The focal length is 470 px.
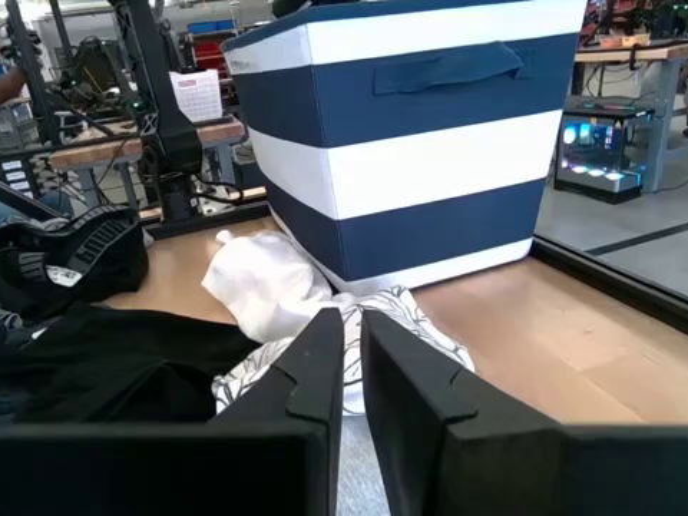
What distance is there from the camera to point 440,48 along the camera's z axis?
1.267 feet

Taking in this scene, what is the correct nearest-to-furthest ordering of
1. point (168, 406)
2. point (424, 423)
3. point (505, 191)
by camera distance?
point (424, 423)
point (168, 406)
point (505, 191)

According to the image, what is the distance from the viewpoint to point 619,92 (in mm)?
3882

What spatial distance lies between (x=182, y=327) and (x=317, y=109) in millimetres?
231

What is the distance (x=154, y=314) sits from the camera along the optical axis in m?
0.439

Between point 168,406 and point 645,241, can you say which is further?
point 645,241

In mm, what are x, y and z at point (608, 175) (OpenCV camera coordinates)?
(1828, -572, 3349)

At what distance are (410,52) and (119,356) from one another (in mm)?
344

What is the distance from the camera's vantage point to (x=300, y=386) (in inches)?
2.67

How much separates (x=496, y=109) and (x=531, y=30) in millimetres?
70

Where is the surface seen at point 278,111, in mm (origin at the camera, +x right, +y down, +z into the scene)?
(-65, -144, 451)

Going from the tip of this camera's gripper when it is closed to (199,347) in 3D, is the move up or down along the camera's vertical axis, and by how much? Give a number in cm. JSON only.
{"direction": "down", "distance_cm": 5.8}

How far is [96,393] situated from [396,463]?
0.279 meters

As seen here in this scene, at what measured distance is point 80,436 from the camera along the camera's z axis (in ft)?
0.106

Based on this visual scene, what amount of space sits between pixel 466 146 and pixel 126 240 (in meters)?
0.441

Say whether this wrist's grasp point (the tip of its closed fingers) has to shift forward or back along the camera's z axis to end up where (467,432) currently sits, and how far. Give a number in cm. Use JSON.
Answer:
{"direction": "back", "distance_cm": 5.3}

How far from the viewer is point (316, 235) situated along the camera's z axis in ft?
1.622

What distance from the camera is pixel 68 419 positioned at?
11.20 inches

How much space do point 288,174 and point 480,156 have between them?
0.197 m

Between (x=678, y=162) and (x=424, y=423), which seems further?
(x=678, y=162)

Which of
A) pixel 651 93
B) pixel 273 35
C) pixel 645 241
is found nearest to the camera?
pixel 273 35

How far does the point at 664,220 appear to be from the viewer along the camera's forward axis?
2.945 m

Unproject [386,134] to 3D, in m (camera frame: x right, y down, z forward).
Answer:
(0.035, -0.107, 0.403)

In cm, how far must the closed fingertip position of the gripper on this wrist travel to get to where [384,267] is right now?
35.9

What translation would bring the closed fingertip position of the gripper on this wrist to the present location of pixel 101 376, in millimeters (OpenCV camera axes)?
(-180, 68, 216)

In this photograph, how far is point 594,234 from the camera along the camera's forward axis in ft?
9.406

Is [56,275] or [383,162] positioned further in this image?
[56,275]
